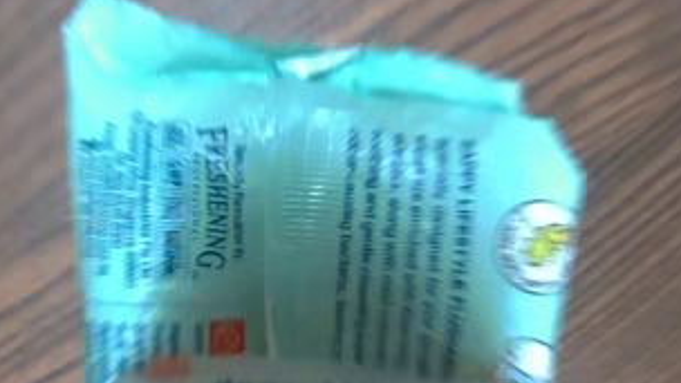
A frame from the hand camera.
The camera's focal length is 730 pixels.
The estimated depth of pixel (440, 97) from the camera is 10.4 centimetres.
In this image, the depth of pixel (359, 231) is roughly 9.8 centimetres.
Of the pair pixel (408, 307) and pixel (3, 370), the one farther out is pixel (3, 370).
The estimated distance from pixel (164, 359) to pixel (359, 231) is 3.2 centimetres.
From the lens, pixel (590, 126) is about 21.9 centimetres away.
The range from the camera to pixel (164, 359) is 9.6 centimetres.
